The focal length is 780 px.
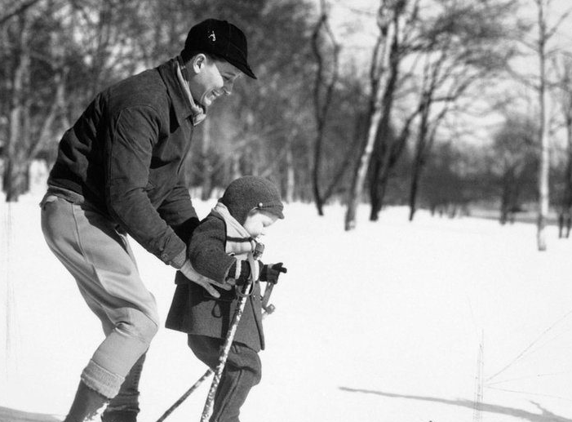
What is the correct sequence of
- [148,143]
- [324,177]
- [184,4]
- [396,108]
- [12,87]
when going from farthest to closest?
[324,177] → [396,108] → [184,4] → [12,87] → [148,143]

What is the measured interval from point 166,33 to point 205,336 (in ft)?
62.3

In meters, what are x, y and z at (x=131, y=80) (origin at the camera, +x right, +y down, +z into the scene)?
(-0.59, -0.50, 2.99)

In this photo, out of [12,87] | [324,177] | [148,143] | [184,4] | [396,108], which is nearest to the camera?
[148,143]

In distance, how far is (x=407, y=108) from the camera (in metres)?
29.0

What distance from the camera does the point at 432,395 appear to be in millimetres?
5101

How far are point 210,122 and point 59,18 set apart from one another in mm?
11143

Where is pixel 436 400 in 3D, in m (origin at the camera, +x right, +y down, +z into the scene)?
(0.94, 1.19, 4.97)

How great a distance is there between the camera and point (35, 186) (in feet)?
139

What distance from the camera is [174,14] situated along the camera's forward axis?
20961 millimetres

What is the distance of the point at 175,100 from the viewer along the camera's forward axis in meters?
3.04

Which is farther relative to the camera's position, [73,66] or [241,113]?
[241,113]

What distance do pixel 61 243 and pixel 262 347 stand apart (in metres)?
0.97

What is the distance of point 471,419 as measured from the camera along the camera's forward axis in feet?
15.0

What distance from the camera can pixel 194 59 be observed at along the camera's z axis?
307 cm

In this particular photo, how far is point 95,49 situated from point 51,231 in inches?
667

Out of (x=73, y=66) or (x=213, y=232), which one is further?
(x=73, y=66)

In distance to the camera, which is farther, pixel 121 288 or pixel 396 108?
pixel 396 108

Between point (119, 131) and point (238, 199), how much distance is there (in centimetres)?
64

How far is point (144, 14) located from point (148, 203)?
59.9 feet

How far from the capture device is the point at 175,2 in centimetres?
2017

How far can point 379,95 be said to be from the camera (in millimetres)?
17191

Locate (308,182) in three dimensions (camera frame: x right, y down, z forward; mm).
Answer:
(1469, -1912, 52359)
